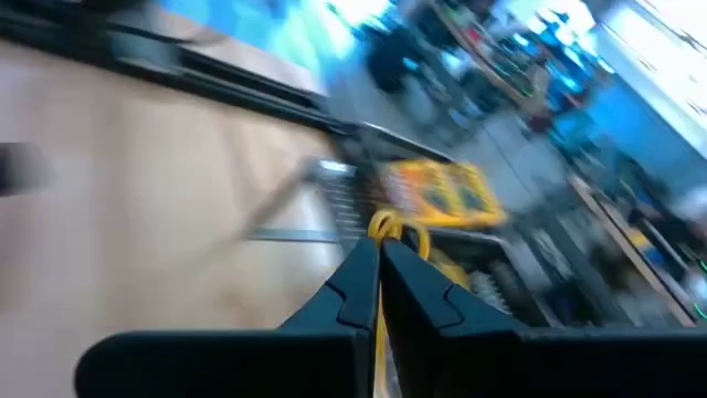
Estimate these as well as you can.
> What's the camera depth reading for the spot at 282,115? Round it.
0.57 metres
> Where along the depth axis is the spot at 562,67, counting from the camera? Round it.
3.59 metres
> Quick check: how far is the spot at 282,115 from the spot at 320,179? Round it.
0.28 metres
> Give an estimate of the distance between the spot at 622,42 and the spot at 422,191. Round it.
4.28 metres
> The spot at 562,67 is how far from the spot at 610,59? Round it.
0.42 metres
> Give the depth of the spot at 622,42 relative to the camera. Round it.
3.44 metres
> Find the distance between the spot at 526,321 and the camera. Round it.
0.34 metres
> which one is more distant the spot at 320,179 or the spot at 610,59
The spot at 610,59
